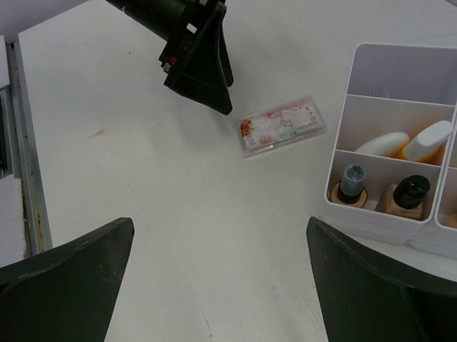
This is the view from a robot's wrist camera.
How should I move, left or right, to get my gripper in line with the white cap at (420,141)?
right
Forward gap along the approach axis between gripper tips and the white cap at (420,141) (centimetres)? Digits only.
11.3
